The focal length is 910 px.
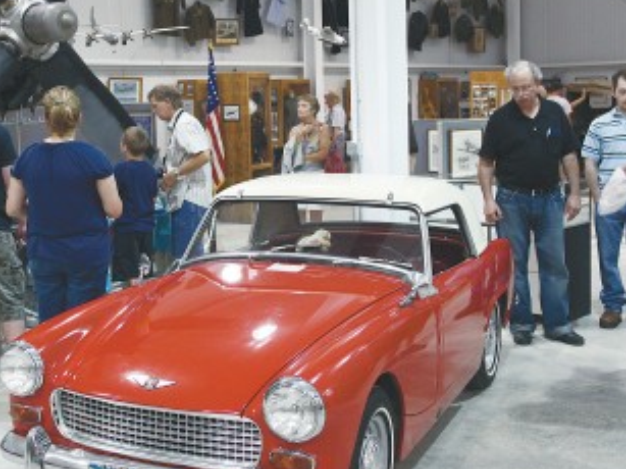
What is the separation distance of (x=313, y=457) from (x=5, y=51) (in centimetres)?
516

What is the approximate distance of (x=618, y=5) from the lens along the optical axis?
77.2 ft

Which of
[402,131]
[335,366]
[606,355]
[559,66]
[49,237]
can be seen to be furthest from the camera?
[559,66]

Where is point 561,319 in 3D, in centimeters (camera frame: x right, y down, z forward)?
(169, 58, 646)

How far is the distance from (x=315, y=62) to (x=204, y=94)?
3.43 metres

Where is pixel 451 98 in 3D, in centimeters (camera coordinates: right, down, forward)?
(324, -321, 2186)

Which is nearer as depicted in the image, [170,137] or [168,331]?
[168,331]

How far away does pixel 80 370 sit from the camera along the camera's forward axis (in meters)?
3.36

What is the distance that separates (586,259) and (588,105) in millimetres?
14696

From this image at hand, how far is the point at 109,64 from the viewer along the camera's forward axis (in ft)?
49.7

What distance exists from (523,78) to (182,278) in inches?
118

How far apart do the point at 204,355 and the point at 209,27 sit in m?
13.8

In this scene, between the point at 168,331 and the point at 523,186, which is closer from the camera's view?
the point at 168,331

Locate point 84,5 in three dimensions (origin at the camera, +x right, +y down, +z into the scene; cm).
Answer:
(-382, -385, 1479)

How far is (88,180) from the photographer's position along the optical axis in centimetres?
461

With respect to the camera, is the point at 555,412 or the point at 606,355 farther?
the point at 606,355

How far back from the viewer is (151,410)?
3.15 m

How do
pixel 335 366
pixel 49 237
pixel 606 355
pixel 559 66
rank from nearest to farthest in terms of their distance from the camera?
1. pixel 335 366
2. pixel 49 237
3. pixel 606 355
4. pixel 559 66

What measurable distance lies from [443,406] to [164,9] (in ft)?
42.0

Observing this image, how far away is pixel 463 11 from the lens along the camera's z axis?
23.5m

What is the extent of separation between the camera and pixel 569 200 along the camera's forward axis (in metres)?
6.37

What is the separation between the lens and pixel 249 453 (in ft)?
10.1

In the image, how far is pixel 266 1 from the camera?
1780 cm
